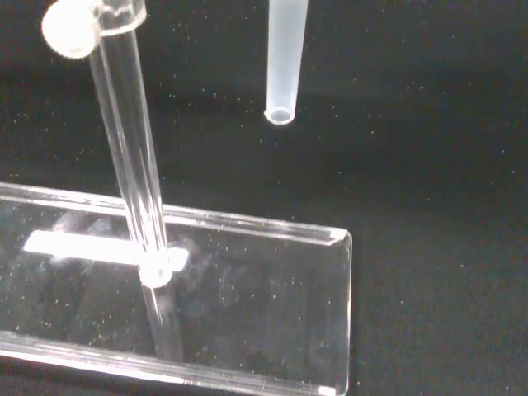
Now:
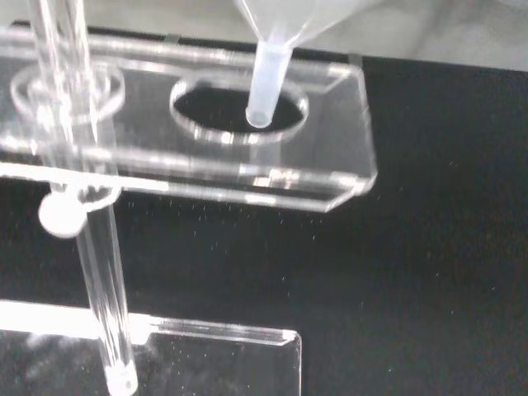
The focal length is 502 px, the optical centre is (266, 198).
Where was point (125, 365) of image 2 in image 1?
[158, 252]
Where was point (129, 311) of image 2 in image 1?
[162, 202]
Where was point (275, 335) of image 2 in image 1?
[323, 233]
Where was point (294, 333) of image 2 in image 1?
[344, 232]
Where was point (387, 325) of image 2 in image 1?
[450, 229]
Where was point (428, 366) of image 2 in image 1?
[497, 274]
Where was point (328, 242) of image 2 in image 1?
[384, 141]
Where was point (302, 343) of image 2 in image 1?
[352, 243]
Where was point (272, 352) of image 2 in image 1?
[319, 251]
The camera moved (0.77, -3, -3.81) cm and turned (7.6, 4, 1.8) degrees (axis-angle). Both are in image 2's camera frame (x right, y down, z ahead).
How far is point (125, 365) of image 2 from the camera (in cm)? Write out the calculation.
Match in image 1: (158, 252)
Lens distortion: small
With the camera's turn undone = (158, 252) rotated by (-7.6, -4, -1.8) degrees = (120, 326)
Disparity in y = 326 - 365 = -39 px
Pixels from centre = 326 - 198 = 128 px
Depth = (focal length · move down - pixels from centre · move ahead) / disparity = (502 · (-3) - 128 · (-3.81)) / (-39) = (-1506 - (-487.68)) / (-39) = -1018.32 / (-39) = 26.1 cm
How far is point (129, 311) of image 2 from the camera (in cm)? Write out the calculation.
Match in image 1: (162, 202)
Lens distortion: small
With the camera's turn undone = (162, 202) rotated by (-7.6, -4, -1.8) degrees = (125, 274)
Disparity in y = 274 - 311 = -37 px
Pixels from centre = 274 - 198 = 76 px
Depth = (focal length · move down - pixels from centre · move ahead) / disparity = (502 · (-3) - 76 · (-3.81)) / (-37) = (-1506 - (-289.56)) / (-37) = -1216.44 / (-37) = 32.9 cm
